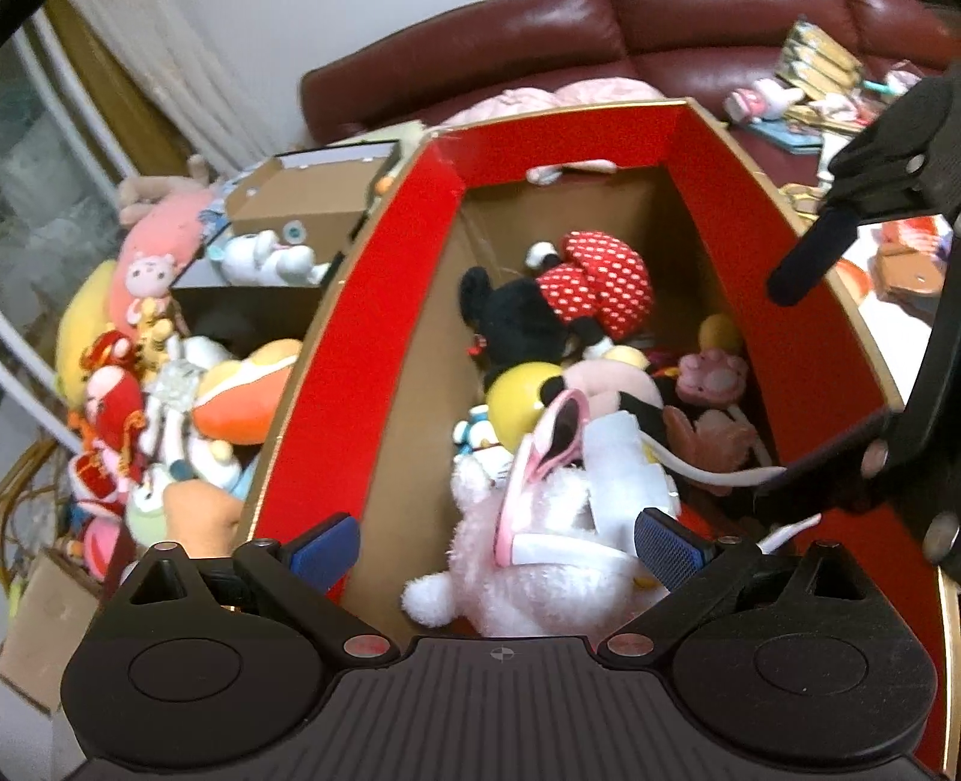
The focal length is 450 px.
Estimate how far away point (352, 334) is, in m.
0.269
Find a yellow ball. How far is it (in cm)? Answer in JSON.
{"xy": [519, 396], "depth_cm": 39.0}
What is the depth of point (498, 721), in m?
0.046
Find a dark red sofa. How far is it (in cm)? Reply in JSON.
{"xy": [540, 60], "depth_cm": 89.3}
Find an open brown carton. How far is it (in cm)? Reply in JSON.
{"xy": [300, 199], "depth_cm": 78.0}
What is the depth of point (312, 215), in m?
0.746
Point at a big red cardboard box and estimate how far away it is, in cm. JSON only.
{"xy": [384, 300], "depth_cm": 30.5}
